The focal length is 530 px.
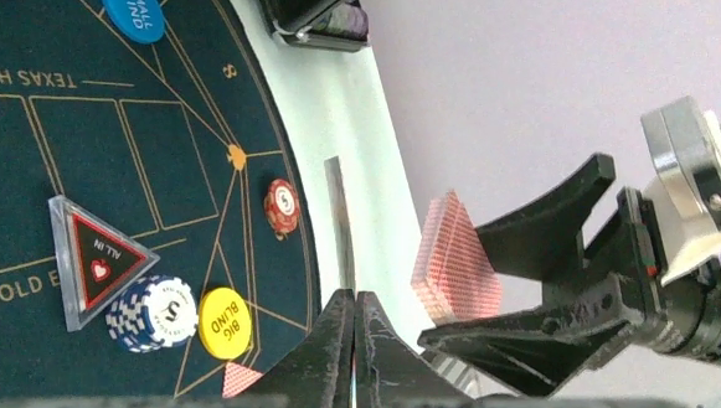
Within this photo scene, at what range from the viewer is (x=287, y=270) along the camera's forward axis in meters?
0.47

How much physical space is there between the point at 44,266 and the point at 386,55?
722 mm

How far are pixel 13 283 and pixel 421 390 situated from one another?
0.830ft

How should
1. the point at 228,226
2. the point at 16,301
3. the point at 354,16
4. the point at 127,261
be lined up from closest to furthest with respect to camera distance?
the point at 16,301 → the point at 127,261 → the point at 228,226 → the point at 354,16

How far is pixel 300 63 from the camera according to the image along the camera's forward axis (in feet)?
1.99

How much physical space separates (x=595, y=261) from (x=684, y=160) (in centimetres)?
8.6

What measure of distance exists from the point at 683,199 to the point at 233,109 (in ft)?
1.15

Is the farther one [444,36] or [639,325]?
[444,36]

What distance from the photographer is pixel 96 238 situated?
295mm

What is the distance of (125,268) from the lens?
1.005 feet

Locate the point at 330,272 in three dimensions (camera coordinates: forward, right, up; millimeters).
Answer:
(544, -30, -70)

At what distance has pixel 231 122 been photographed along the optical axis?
45.5cm

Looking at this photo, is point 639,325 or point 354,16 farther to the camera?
point 354,16

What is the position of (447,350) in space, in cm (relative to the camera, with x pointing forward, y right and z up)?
(30.2, 5.0, -8.4)

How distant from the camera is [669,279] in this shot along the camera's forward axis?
25.3cm

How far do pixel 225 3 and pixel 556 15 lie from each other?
20.27 inches

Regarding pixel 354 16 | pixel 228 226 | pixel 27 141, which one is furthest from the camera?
pixel 354 16

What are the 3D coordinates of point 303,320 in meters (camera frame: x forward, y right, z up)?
(0.470, -0.051, -0.104)

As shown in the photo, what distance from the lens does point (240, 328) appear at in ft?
1.26

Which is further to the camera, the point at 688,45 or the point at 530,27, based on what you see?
the point at 530,27

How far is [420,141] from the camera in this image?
0.89m

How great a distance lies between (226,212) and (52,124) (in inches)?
5.64

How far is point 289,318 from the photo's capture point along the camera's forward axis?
452 mm
